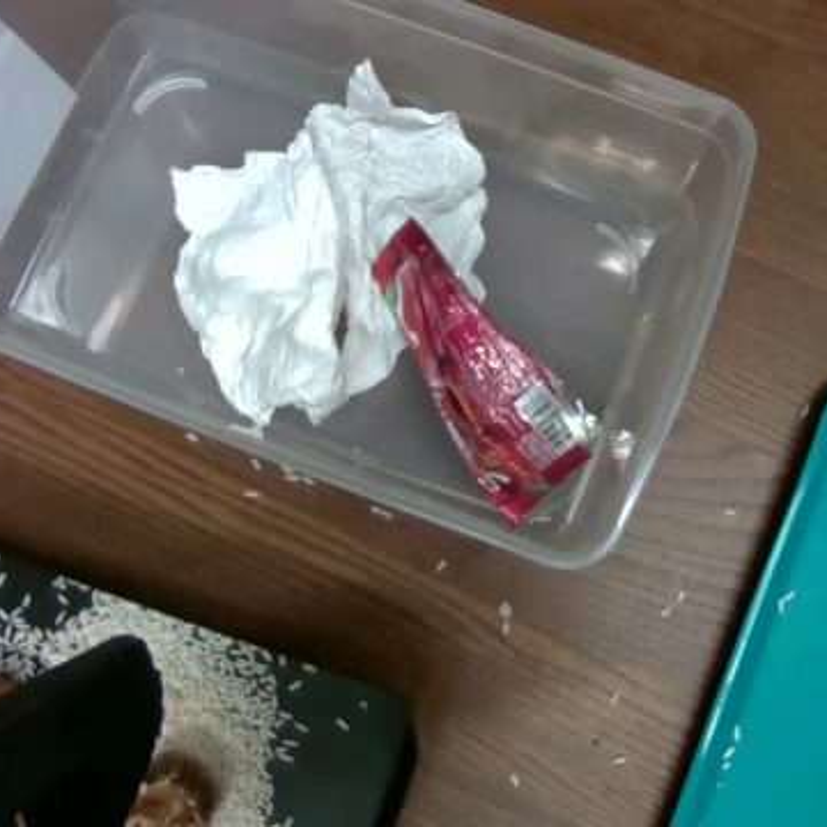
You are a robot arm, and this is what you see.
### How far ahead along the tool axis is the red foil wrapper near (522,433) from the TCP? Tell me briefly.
Around 234 millimetres to go.

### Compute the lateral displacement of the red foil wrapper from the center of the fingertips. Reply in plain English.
2 millimetres to the right to line up with the red foil wrapper.

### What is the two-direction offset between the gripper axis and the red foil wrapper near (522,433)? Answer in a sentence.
The in-plane displacement from the gripper axis to the red foil wrapper near (522,433) amounts to 2 millimetres to the right and 86 millimetres down.

